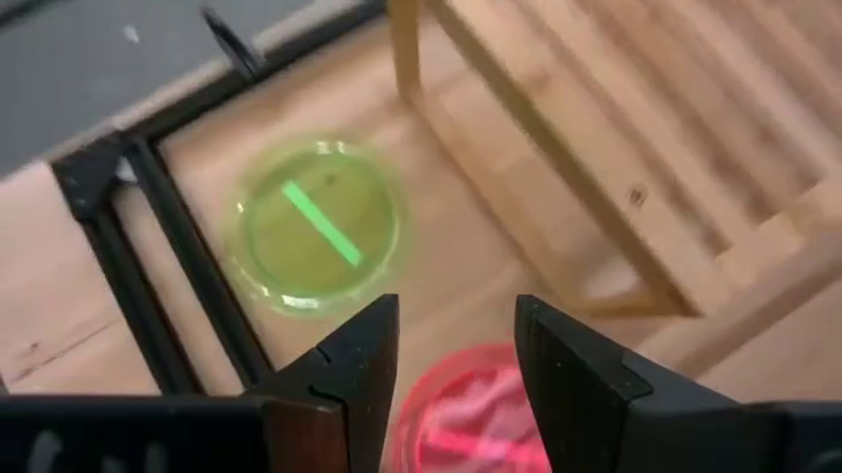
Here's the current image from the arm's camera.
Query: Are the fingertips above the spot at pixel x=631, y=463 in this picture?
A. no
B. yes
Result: B. yes
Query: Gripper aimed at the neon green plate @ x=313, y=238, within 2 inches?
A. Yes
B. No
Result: B. No
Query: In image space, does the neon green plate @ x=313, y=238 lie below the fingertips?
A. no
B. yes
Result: A. no
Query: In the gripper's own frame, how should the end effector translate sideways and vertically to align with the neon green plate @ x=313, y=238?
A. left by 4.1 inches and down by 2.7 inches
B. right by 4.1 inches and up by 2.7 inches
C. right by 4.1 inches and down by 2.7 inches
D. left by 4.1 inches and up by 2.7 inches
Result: A. left by 4.1 inches and down by 2.7 inches
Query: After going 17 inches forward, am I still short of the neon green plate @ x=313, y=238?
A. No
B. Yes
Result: A. No
